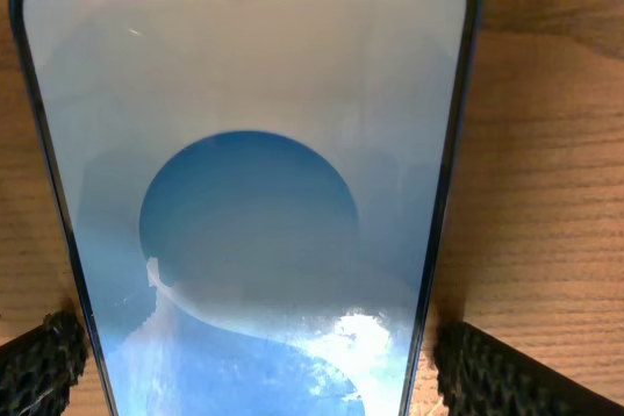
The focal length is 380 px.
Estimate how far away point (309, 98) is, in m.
0.064
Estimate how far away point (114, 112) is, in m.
0.066
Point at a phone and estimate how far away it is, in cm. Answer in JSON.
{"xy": [249, 117], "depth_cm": 6.6}
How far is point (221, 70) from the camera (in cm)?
6.3
